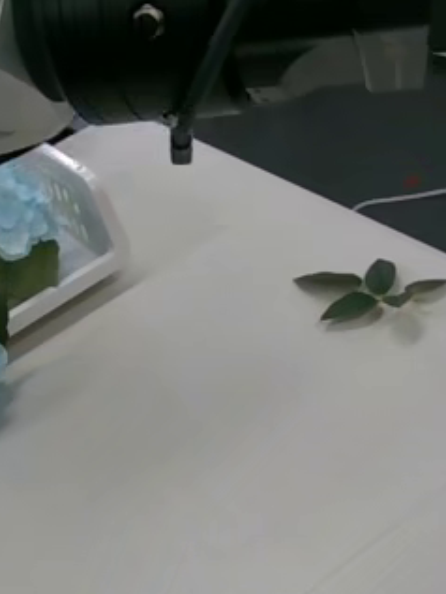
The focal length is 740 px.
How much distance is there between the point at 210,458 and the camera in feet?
2.048

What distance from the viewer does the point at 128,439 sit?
0.665 meters

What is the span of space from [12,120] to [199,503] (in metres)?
0.373

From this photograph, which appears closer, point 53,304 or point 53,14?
point 53,14

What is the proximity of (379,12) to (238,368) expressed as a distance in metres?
0.475

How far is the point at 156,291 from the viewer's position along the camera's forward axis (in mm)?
836

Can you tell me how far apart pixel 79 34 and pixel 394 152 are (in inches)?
86.70

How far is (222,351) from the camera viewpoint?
28.73 inches

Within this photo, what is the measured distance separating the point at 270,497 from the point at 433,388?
0.168 m

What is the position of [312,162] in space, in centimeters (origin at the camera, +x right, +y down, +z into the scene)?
(27.8, -42.2, 247.9)

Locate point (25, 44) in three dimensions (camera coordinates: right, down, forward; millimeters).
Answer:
(-77, -97, 294)

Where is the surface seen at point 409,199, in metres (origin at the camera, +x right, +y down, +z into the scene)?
(0.517, -0.264, 2.181)

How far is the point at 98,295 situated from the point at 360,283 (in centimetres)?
29.9

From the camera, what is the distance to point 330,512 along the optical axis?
55.5 cm

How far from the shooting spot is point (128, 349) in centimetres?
76.7

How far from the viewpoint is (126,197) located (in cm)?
102.2

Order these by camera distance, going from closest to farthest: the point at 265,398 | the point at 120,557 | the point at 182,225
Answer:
1. the point at 120,557
2. the point at 265,398
3. the point at 182,225

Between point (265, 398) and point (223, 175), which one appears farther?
point (223, 175)

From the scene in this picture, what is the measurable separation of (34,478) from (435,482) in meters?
0.348

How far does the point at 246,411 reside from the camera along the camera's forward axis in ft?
2.164

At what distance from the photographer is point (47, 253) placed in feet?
2.674

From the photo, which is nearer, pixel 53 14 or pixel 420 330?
pixel 53 14

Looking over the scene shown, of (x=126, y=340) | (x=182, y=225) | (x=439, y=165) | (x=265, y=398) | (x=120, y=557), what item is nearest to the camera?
(x=120, y=557)
